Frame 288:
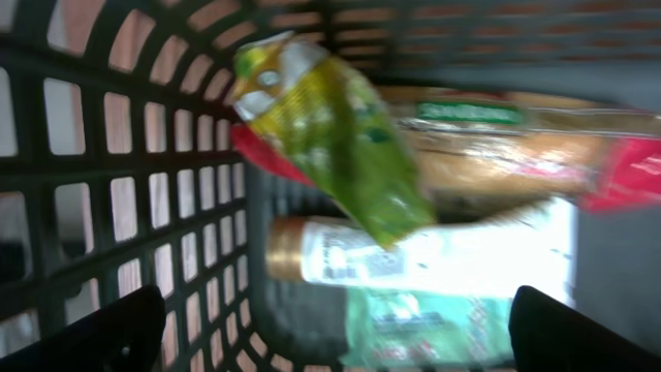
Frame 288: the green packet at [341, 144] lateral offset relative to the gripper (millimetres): right: 6
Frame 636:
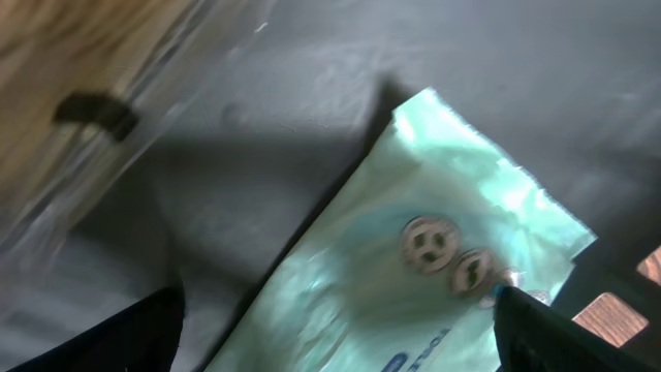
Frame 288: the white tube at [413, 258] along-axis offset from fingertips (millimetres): 116
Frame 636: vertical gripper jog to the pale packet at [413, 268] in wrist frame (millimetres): up: 13
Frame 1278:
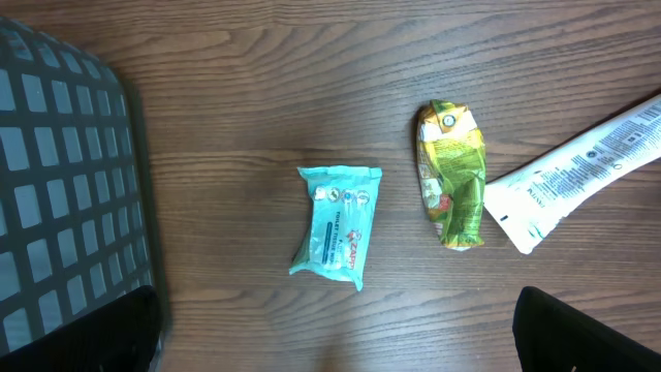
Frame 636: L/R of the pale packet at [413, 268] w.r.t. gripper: right
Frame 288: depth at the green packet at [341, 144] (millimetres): 179
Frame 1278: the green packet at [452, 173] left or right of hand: right
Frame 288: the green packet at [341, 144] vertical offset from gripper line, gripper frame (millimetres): up: 13
